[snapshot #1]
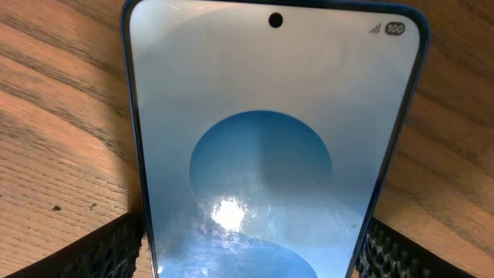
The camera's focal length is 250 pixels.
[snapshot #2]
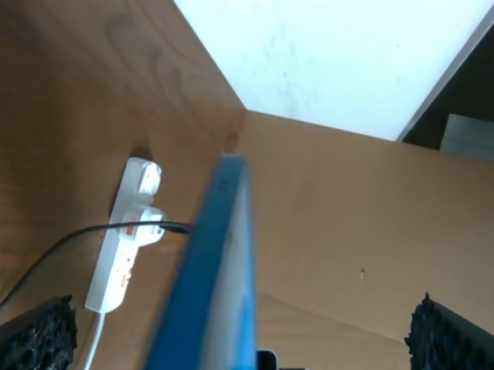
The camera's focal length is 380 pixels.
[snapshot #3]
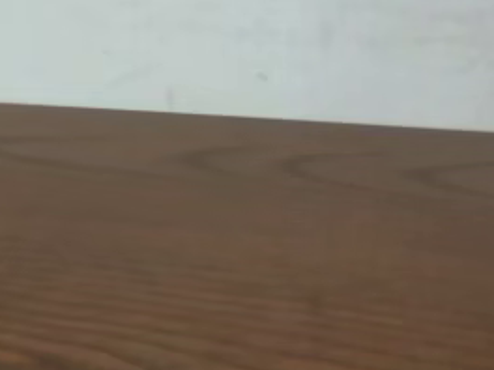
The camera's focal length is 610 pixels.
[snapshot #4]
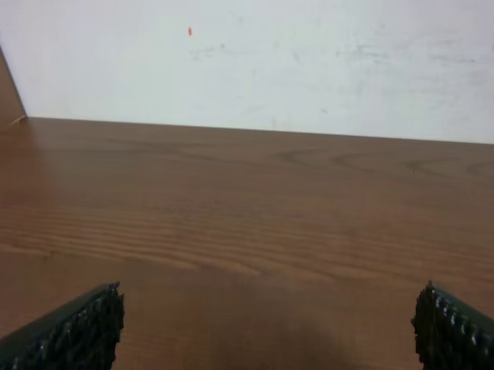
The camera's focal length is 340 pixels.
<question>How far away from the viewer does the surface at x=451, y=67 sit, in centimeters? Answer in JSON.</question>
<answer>{"estimate_cm": 51.0}</answer>
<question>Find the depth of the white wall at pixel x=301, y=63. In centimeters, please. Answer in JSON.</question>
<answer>{"estimate_cm": 54.7}</answer>
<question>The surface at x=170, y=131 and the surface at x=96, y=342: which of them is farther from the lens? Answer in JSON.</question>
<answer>{"estimate": "surface at x=170, y=131"}</answer>
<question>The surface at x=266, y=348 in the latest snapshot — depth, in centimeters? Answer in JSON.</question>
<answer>{"estimate_cm": 25.8}</answer>
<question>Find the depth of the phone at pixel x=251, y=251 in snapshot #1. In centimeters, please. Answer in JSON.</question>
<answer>{"estimate_cm": 8.9}</answer>
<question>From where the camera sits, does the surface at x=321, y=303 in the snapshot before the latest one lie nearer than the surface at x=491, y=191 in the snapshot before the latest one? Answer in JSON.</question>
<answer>{"estimate": true}</answer>
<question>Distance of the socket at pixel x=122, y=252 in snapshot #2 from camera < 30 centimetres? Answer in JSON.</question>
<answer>{"estimate": false}</answer>
